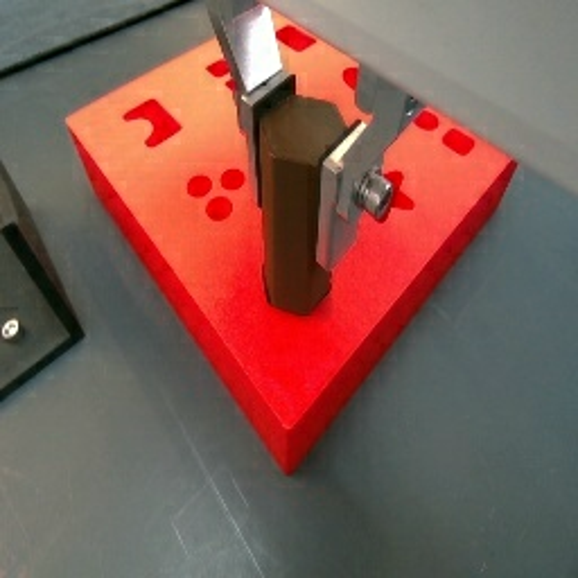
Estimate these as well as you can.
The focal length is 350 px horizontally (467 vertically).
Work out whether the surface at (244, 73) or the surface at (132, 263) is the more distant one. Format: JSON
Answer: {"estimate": "surface at (132, 263)"}
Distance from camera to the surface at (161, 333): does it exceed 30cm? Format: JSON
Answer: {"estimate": false}
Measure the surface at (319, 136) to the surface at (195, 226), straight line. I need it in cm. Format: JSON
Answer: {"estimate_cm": 9.5}
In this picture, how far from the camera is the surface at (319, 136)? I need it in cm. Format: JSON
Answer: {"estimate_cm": 12.2}
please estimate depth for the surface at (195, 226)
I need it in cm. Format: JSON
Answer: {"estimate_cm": 19.4}
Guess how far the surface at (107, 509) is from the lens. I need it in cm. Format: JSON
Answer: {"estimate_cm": 17.2}
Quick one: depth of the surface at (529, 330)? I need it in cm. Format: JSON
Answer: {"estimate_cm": 22.0}
